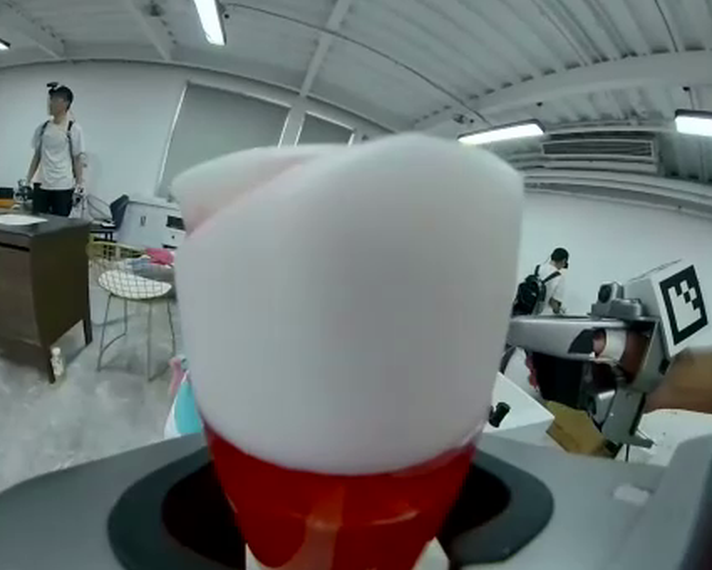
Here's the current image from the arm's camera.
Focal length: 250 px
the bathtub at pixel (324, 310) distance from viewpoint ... Bathtub not visible
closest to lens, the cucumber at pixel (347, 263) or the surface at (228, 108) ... Cucumber not visible
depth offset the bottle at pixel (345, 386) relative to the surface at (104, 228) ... -73.0 inches
